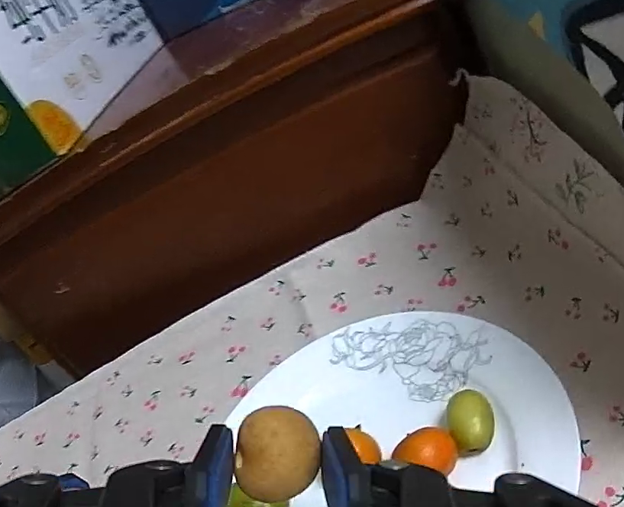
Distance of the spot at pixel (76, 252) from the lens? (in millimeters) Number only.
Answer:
447
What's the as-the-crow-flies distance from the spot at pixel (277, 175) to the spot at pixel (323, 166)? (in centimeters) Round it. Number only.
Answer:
4
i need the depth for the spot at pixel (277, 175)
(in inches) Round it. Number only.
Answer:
17
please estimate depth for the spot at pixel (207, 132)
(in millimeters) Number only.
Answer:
402
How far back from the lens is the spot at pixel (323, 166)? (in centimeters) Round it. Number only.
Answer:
43
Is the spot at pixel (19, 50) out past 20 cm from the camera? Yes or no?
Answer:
Yes
